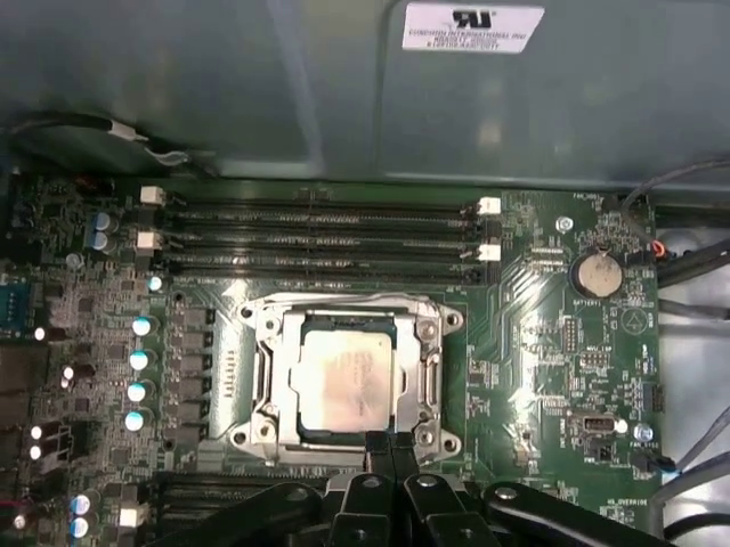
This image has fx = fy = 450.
How long would a straight line from the green motherboard seen at (548,376) to the cpu cover seen at (430,370) be? 5.5 centimetres.
Is the distance from the camera to point (67,56) greater than the distance to the cpu cover seen at (430,370)? No.
Estimate, in the real 3D scene, the distance from point (542,416) to point (67,56). 22.0 centimetres.
Depth reading at point (621,323)? 20.7 centimetres.
How far away from the viewer does point (542,416) sit? 20.3 centimetres.
How far from the camera would you say the green motherboard seen at (548,376) is? 20.5 centimetres.
